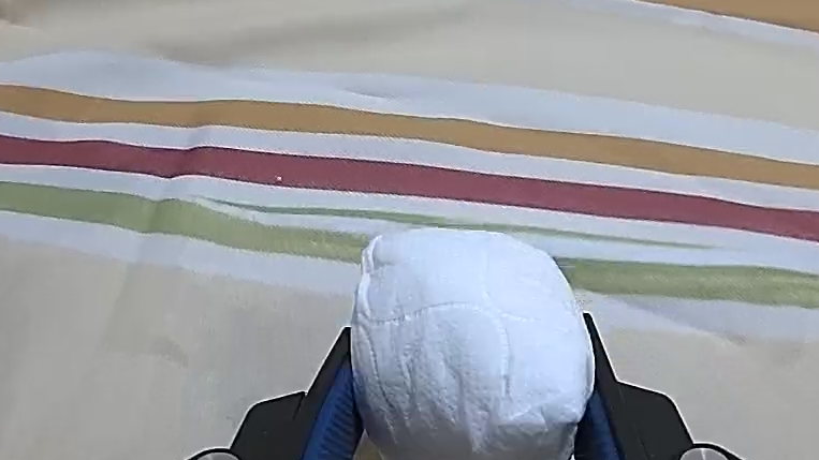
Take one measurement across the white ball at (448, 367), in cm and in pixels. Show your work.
Physical size ≈ 3.8 cm
Edge pixels: (352, 361), (593, 376)
Size in pixels = √((593 - 352)² + (376 - 361)²) = 241 px
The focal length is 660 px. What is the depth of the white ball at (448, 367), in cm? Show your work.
Distance = focal length × physical size / size in pixels = 660 × 3.8 / 241 = 10.4 cm
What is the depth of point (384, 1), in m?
0.232
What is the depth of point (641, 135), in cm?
19.3
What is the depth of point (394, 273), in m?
0.106
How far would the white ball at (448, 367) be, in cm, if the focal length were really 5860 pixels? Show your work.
Distance = focal length × physical size / size in pixels = 5860 × 3.8 / 241 = 92.4 cm
